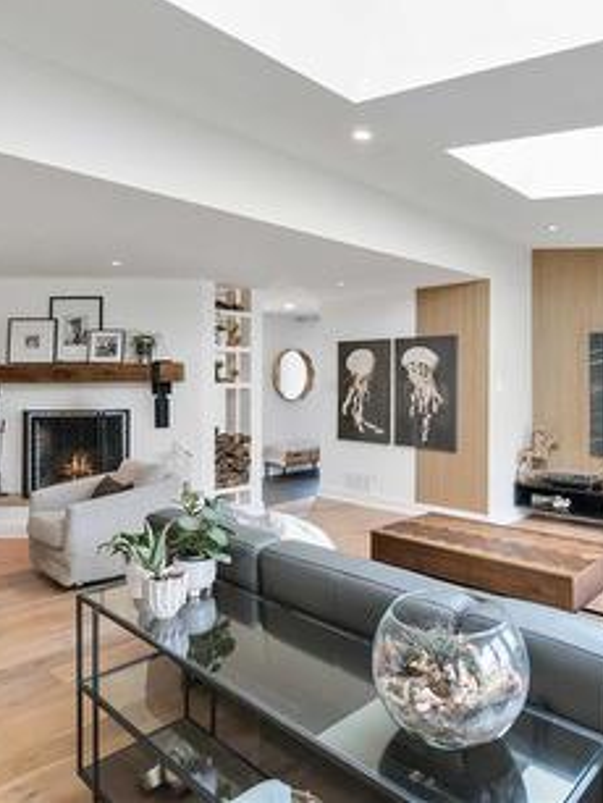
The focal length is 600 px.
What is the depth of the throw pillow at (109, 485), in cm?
420.1
